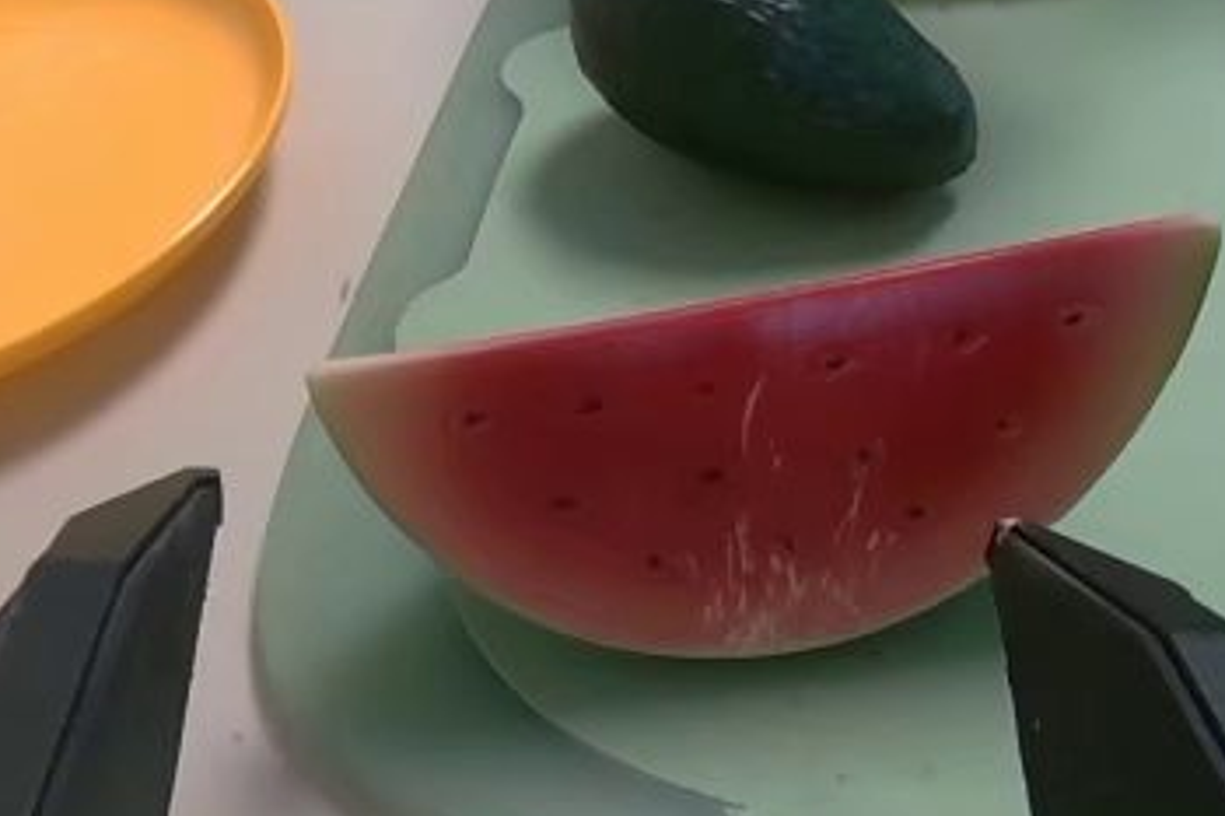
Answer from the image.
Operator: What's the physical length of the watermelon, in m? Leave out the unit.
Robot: 0.10
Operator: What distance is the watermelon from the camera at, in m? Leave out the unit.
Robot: 0.18
